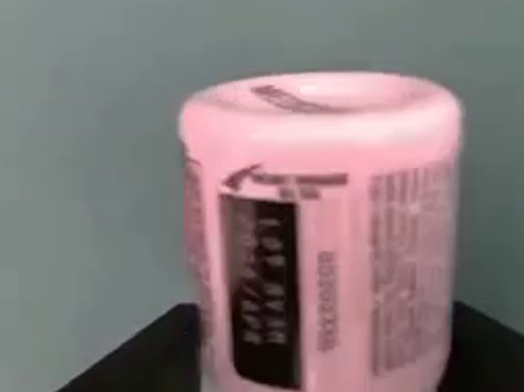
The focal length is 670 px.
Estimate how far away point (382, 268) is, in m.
0.079
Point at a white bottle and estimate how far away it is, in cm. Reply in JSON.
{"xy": [322, 148], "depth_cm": 7.4}
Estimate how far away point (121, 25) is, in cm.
10.8
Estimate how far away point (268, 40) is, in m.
0.100
